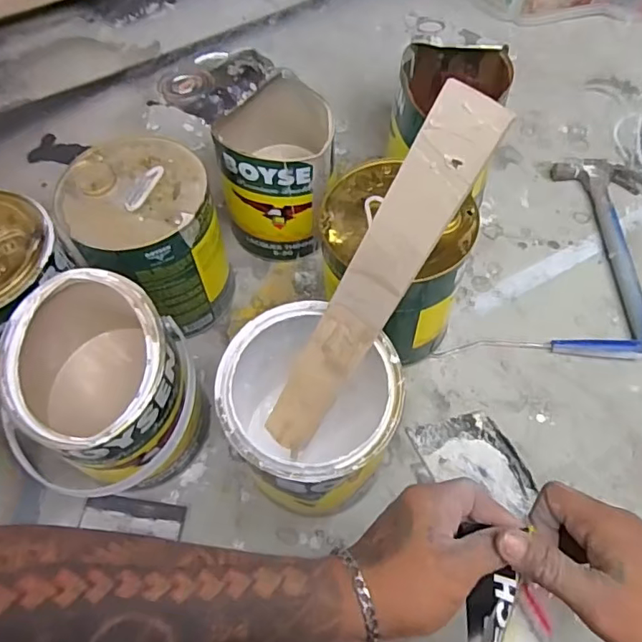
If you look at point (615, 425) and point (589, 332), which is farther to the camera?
point (589, 332)

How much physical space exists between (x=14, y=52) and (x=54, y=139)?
260 millimetres

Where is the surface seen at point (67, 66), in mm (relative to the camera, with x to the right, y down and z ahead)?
(-474, -475, 1002)

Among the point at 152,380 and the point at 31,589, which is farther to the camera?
the point at 152,380

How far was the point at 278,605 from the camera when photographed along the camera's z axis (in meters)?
0.28

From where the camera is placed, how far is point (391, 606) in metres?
0.30

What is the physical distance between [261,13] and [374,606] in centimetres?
110.3

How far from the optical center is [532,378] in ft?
2.26

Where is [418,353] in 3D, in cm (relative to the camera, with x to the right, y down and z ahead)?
(12.8, 4.2, 70.5)

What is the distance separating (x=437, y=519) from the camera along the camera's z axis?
32.8 centimetres

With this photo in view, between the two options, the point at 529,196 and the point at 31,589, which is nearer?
the point at 31,589

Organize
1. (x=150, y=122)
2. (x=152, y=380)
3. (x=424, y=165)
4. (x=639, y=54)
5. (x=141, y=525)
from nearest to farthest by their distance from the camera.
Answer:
(x=424, y=165)
(x=152, y=380)
(x=141, y=525)
(x=150, y=122)
(x=639, y=54)

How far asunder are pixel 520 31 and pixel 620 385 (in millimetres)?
719

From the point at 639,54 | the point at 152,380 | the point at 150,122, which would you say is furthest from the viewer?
the point at 639,54

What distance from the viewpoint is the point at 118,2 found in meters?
1.08

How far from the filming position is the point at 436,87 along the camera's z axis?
769mm

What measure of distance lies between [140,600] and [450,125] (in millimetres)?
333

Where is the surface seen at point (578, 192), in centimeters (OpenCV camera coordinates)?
(40.1, -20.0, 83.0)

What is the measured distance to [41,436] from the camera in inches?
18.38

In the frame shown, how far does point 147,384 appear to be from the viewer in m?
0.48

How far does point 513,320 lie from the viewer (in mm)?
742

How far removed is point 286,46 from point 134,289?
0.68 m

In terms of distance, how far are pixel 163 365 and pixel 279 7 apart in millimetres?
884
